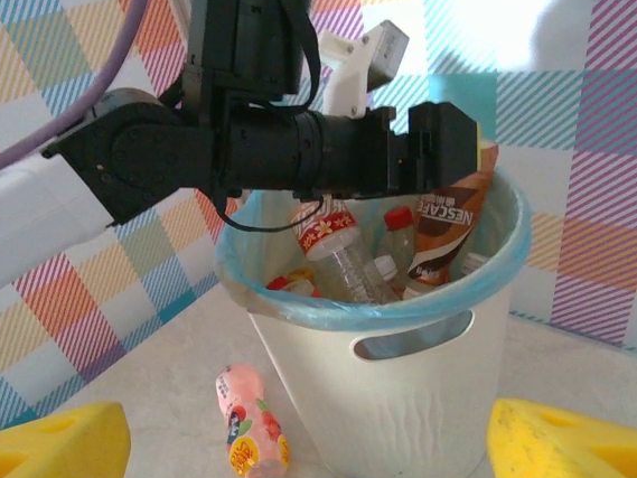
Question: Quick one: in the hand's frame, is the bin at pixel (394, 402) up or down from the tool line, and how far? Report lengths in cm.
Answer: 18.1 cm down

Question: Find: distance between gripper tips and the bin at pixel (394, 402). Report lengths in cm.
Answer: 27.2 cm

